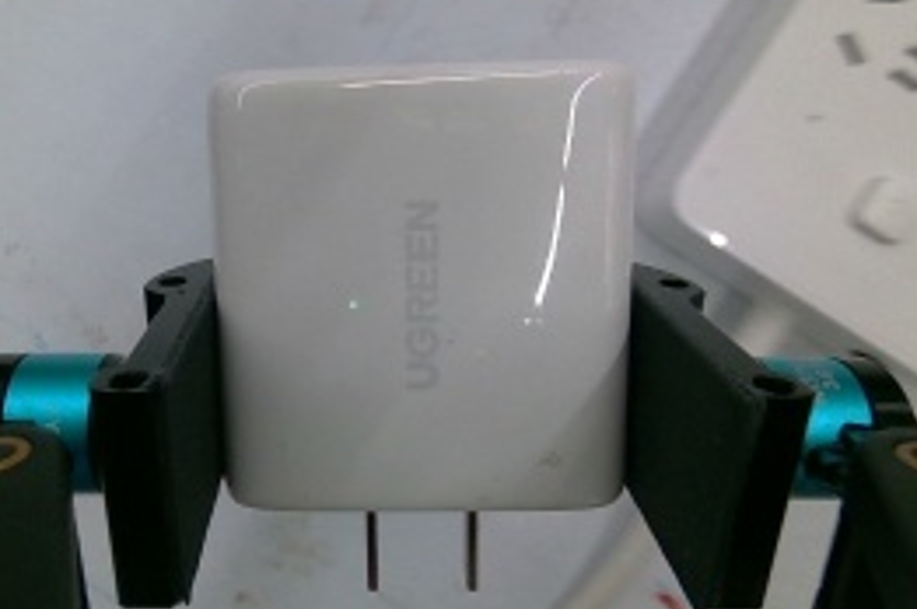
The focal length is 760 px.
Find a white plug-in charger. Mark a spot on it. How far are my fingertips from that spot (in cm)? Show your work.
Where the fingertips would meet: at (414, 325), depth ≈ 11.2 cm
White plug-in charger: at (421, 183), depth ≈ 8.3 cm
Ahead = object depth - fingertip depth = 8.3 - 11.2 = -2.9 cm
Right of the fingertips ≈ -0.2 cm
Down from the fingertips ≈ -1.6 cm
Straight-line distance = sqrt(ahead^2 + right^2 + down^2) = sqrt((-2.9)^2 + (-0.2)^2 + (-1.6)^2) = 3.3 cm
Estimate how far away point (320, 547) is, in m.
0.217
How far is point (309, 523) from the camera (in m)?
0.217
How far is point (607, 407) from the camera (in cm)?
8.8
